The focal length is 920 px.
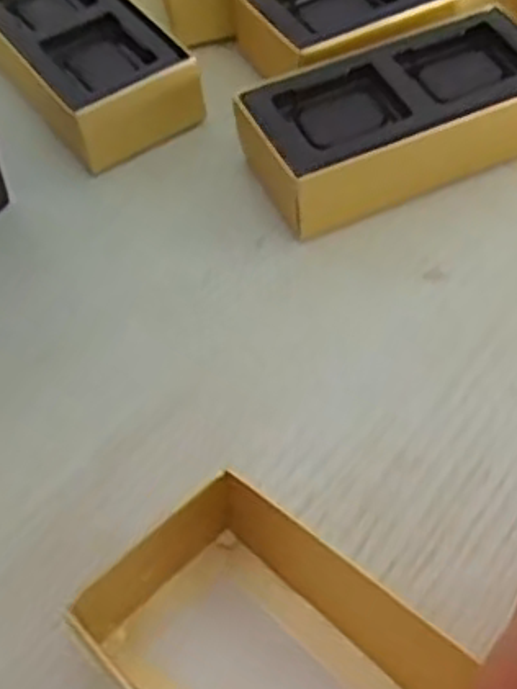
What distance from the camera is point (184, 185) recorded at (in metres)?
0.363

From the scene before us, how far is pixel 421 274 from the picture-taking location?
12.67 inches

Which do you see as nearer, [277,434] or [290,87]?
[277,434]

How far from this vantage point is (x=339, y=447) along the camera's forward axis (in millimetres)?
286

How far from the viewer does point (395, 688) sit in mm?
237

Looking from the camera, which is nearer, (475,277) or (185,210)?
(475,277)

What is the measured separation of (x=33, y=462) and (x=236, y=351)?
7.4 cm

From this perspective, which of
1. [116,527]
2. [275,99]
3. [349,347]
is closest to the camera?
[116,527]

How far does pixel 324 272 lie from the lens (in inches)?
12.80

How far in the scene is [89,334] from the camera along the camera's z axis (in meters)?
0.322

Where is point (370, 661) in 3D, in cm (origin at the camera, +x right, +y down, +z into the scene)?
(2.9, 8.3, 24.0)

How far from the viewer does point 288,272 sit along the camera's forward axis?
32.6cm

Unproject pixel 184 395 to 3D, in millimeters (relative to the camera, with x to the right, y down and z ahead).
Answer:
(-24, 16, 299)

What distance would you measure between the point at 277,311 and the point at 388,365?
4.3cm

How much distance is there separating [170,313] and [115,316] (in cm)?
2.0

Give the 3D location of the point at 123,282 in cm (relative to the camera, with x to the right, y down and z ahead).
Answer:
(-4.9, -2.2, 33.3)

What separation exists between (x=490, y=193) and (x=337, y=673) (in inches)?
7.30

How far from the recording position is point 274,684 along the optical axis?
240 millimetres

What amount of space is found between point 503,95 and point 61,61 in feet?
0.573

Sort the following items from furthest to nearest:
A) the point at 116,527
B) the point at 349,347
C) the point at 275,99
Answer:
the point at 275,99
the point at 349,347
the point at 116,527

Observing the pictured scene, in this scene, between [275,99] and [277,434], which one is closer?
[277,434]

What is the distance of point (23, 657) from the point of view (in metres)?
0.251

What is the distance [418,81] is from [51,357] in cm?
16.9
